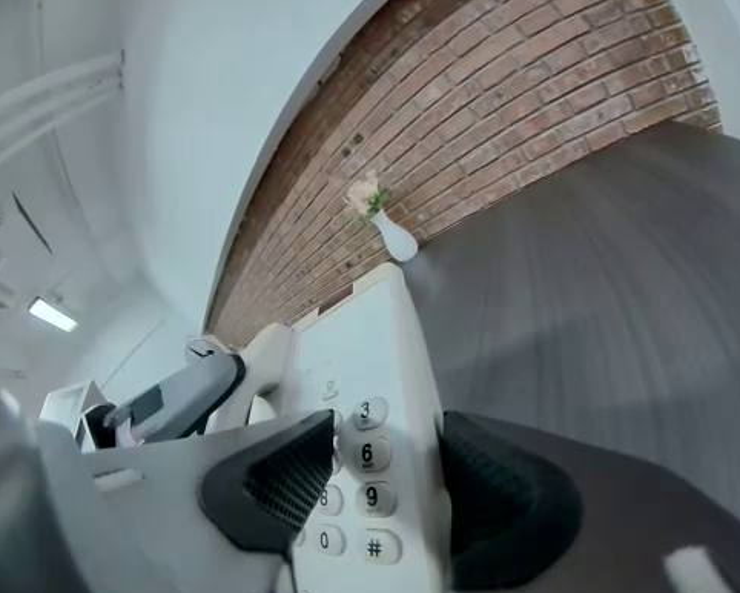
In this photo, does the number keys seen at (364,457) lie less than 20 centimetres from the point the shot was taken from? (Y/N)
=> Y
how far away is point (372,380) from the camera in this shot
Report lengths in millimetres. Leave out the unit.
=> 106
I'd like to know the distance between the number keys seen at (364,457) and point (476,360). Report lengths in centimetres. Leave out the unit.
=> 26.4
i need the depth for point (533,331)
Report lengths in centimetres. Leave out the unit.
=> 26.3
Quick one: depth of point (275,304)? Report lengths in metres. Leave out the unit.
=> 1.793
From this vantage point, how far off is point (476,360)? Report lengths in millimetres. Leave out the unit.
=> 303
